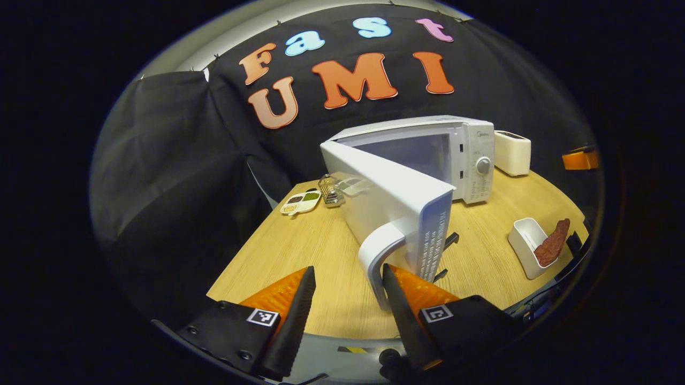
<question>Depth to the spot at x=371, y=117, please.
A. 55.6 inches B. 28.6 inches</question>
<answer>B.</answer>
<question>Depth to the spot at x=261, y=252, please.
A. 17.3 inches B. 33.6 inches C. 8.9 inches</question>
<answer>A.</answer>
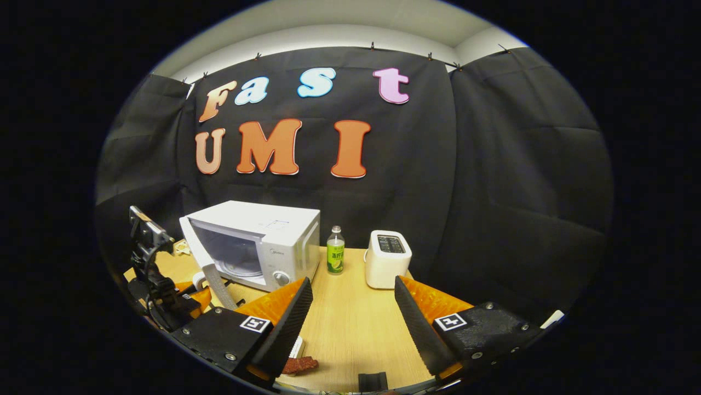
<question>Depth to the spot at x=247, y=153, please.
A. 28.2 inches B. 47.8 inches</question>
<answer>A.</answer>
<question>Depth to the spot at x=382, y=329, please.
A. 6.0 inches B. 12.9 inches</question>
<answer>B.</answer>
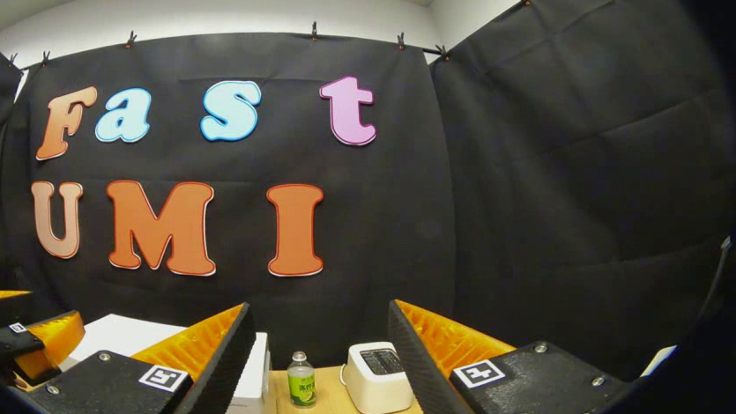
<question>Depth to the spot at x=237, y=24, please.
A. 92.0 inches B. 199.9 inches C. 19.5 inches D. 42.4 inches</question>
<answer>D.</answer>
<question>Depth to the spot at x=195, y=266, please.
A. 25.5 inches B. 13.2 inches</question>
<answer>A.</answer>
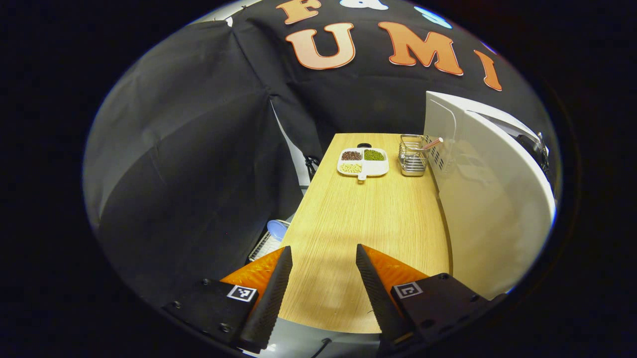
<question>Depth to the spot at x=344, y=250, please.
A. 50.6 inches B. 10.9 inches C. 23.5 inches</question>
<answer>B.</answer>
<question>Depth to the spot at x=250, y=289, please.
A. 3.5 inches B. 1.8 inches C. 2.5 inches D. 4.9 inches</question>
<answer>C.</answer>
